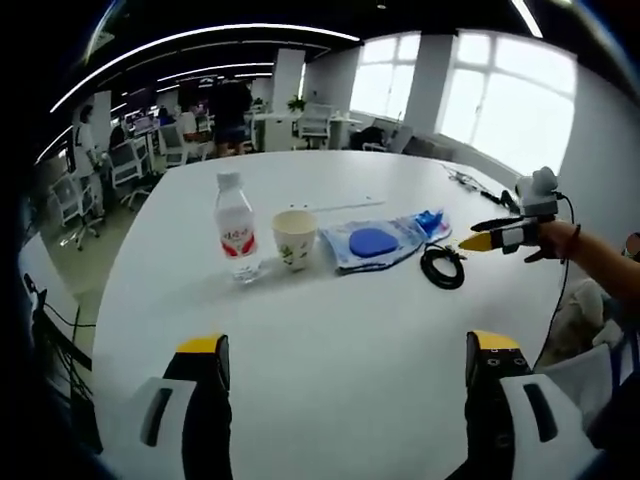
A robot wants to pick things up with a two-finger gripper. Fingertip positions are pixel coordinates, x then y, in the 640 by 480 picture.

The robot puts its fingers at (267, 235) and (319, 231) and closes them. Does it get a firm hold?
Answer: Yes

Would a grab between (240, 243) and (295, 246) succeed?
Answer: No

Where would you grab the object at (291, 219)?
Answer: [[267, 237], [320, 234]]

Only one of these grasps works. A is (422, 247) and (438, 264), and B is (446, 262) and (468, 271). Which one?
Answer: B

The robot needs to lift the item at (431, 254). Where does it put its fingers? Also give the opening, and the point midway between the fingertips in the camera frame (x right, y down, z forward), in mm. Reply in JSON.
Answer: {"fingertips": [[426, 245], [440, 266]], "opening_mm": 71, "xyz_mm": [200, 18, 433]}

